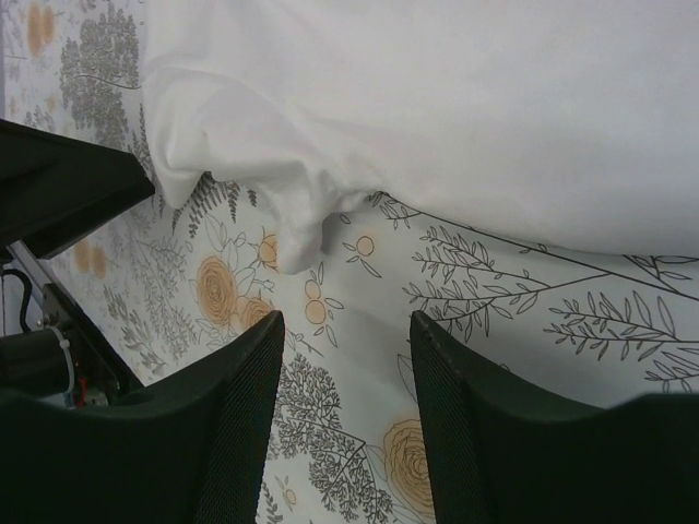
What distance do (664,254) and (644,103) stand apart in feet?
0.126

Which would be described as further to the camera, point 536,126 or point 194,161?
point 194,161

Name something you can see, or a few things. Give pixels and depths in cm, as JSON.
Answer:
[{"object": "shirt", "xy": [284, 163], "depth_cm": 15.4}]

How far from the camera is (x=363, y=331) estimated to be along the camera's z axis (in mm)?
175

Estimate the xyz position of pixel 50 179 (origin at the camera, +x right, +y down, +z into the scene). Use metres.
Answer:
(-0.139, -0.040, 0.197)

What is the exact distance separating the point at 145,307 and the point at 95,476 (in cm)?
28.4

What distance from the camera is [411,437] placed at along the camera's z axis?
165 mm

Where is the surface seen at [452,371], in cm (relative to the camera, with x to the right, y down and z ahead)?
(2.2, 2.2, 9.1)

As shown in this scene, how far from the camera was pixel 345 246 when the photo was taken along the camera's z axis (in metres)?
0.176

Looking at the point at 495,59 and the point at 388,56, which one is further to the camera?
the point at 388,56

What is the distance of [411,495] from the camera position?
6.60 inches

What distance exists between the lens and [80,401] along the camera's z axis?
39.5 cm

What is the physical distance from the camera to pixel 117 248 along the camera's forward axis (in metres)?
0.327

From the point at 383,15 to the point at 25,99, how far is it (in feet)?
1.527

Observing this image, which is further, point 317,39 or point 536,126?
point 317,39

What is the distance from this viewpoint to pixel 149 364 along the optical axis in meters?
0.312

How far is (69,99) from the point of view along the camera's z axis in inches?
14.27

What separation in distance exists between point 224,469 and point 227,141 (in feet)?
0.403
